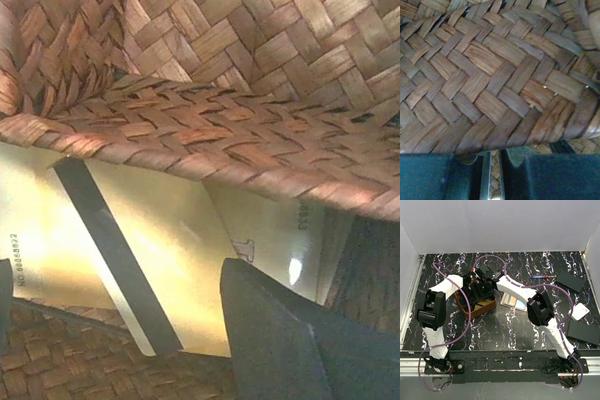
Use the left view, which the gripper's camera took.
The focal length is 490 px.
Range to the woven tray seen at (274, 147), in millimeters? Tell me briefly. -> Somewhere near 124 mm.
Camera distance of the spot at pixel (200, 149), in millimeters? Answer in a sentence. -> Its depth is about 116 mm.
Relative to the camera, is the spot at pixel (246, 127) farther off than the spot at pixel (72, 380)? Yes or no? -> No.
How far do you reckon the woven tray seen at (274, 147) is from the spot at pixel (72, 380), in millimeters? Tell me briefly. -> 121 mm
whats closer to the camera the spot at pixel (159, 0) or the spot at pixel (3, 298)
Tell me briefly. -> Going with the spot at pixel (3, 298).
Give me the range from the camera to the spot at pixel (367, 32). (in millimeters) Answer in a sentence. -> I'd estimate 153 mm.
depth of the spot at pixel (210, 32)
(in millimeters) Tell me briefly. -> Depth: 160 mm.
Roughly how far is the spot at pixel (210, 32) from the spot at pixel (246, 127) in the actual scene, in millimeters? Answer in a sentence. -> That's roughly 43 mm.
